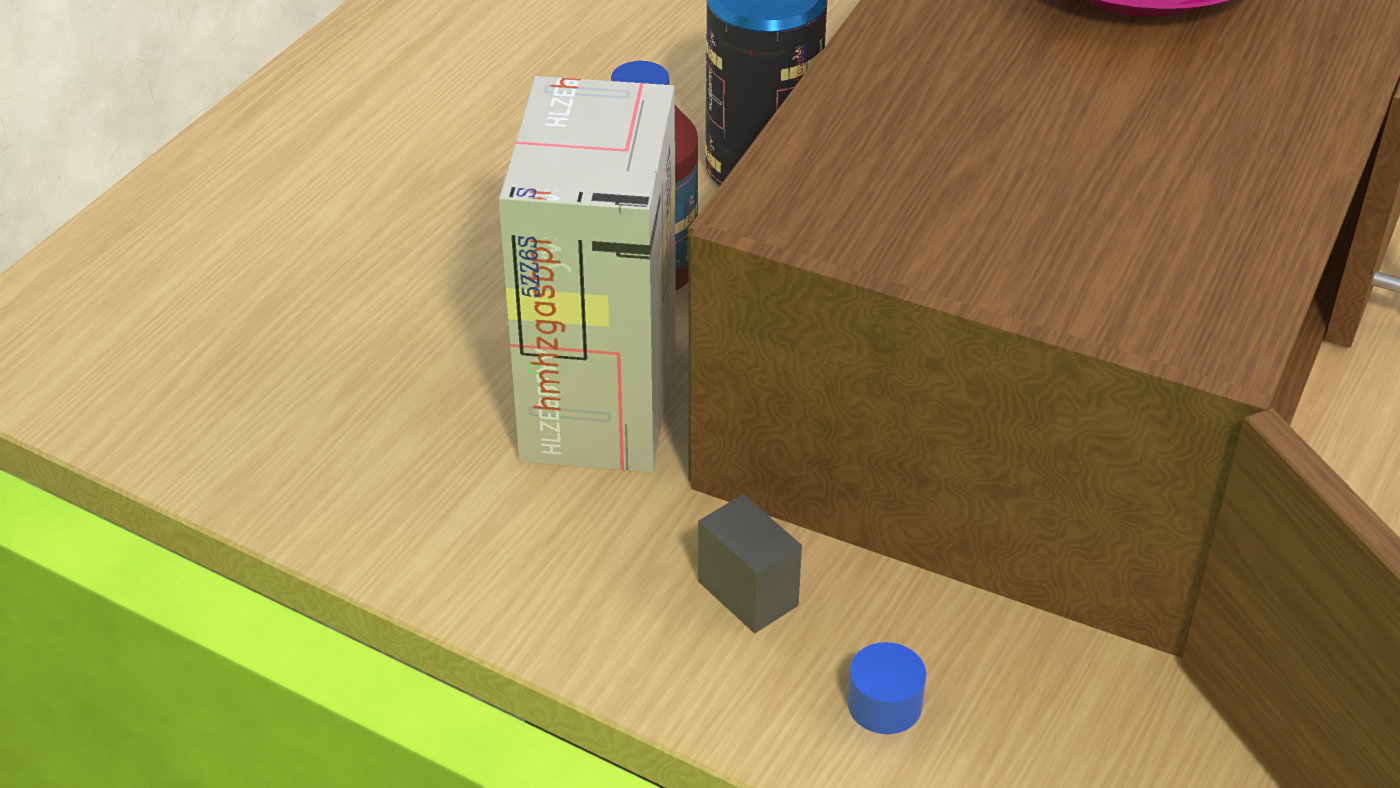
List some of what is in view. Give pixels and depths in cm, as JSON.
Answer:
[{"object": "box", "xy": [591, 271], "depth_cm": 96.3}, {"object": "cylinder", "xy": [886, 688], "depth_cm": 92.3}]

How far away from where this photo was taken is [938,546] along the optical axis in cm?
99.0

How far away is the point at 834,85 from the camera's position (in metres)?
1.014

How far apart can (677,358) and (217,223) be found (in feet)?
0.934

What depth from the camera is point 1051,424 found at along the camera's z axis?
90.8cm

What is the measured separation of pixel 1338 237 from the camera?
1.173m

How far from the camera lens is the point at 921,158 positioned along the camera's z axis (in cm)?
97.2

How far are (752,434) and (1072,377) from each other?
175mm

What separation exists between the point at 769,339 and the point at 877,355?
0.174 feet

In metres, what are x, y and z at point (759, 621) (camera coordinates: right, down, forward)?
(0.028, 0.105, 0.972)

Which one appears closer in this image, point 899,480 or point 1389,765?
point 1389,765

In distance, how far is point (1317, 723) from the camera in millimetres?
869

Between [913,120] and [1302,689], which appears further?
[913,120]

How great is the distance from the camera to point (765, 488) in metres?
1.018

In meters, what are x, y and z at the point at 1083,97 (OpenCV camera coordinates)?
(0.184, -0.142, 1.008)

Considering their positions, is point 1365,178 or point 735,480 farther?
point 1365,178

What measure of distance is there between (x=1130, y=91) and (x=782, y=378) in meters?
0.224

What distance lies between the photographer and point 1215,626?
0.920 meters
